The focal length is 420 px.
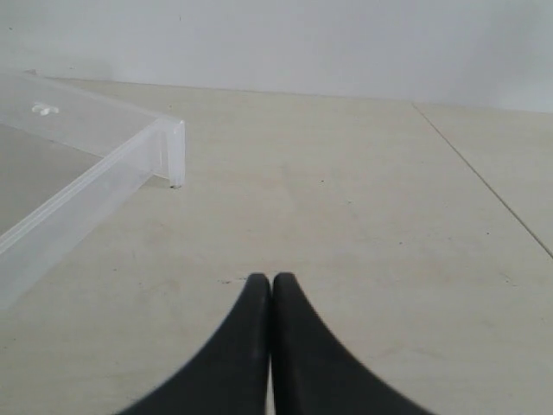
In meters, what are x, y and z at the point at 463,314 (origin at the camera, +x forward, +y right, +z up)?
(0.353, 0.155, -0.102)

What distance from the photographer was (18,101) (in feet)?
1.554

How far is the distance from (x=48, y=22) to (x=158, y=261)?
1.328ft

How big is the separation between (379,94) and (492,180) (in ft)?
0.802

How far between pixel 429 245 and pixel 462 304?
0.071 m

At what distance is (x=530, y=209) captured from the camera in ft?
1.637

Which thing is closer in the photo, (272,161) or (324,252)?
(324,252)

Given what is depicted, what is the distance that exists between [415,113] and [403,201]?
271 millimetres

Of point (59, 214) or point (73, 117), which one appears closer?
point (59, 214)

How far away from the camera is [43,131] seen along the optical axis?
48.1 cm

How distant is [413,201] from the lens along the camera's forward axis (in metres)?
0.481

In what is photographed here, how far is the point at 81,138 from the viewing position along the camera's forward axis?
0.468 meters

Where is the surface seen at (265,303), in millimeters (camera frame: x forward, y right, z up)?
(98, -2, -26)

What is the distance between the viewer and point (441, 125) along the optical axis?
667 millimetres

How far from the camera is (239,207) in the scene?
1.412 ft

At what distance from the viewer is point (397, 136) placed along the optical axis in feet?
2.017

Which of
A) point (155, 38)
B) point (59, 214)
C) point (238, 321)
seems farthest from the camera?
point (155, 38)
